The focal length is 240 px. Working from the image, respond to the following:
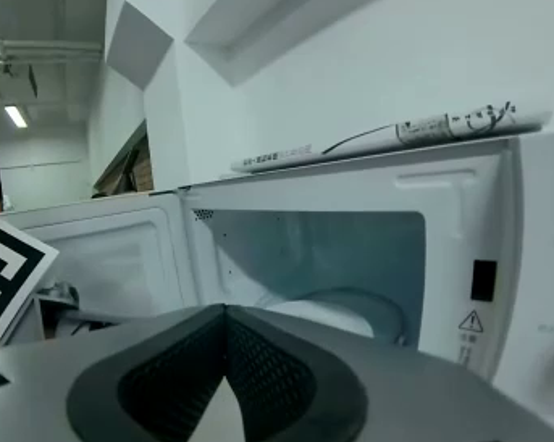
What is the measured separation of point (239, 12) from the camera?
0.521 m

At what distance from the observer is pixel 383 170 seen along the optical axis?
137mm

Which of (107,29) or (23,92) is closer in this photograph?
(107,29)

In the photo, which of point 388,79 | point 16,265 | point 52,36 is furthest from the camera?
point 52,36

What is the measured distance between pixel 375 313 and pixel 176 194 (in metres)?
0.318

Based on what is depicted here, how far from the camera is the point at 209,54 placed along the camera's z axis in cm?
65.4

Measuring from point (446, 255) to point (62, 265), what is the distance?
365 mm

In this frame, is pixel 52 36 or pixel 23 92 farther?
pixel 23 92

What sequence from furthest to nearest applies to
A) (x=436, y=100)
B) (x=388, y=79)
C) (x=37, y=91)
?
(x=37, y=91) > (x=388, y=79) > (x=436, y=100)

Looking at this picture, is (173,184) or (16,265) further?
(173,184)

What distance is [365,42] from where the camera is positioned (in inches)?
16.33

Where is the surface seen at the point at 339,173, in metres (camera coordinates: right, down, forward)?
(0.041, -0.030, 0.157)

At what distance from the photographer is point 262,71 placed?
0.624 m

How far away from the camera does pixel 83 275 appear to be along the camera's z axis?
247 millimetres

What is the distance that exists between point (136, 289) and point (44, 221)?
0.488 feet

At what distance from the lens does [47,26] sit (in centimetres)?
151.1

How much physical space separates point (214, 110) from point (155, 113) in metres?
0.293

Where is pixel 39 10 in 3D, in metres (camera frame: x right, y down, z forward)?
(-2.444, -2.214, 1.247)

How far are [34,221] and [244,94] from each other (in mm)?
667

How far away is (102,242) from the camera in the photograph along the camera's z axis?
0.852ft

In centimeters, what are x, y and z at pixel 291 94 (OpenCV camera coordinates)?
(4.5, -32.2, 57.8)

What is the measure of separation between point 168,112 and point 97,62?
2816 mm

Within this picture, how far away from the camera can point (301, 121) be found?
0.581m
